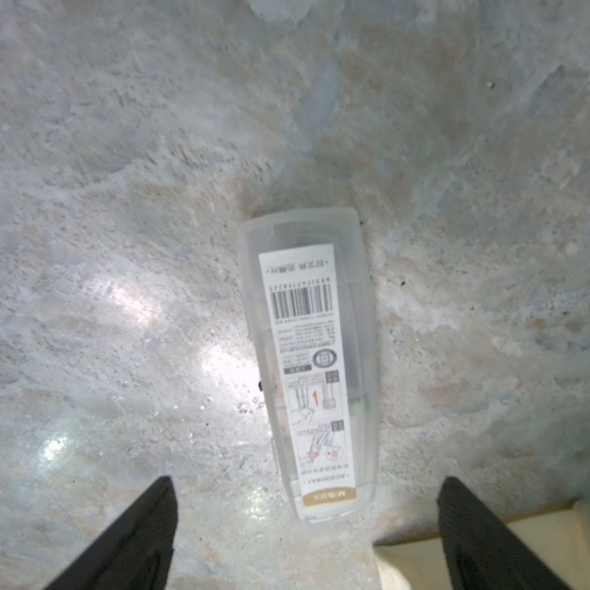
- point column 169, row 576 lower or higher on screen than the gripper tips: lower
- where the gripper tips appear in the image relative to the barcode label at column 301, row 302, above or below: below
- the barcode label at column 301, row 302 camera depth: 0.116 meters
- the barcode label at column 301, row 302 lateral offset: 0.002 meters to the left
